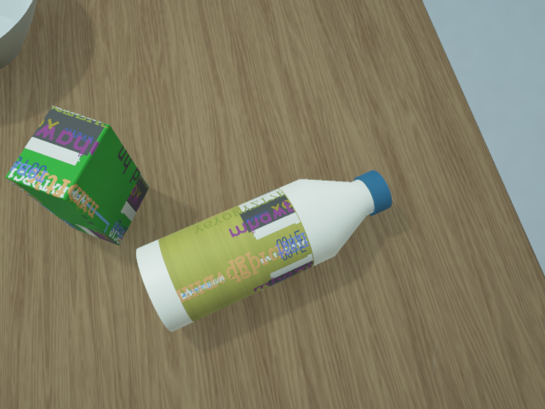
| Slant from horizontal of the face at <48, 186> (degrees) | 1 deg |
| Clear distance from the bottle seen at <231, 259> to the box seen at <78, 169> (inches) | 1.1 inches |
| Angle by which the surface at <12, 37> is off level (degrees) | 58 deg |
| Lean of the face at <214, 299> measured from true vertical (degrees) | 30 deg |
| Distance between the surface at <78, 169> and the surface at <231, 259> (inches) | 4.0 inches |
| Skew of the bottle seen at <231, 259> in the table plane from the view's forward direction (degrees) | 64 deg |
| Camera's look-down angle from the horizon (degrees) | 68 deg |
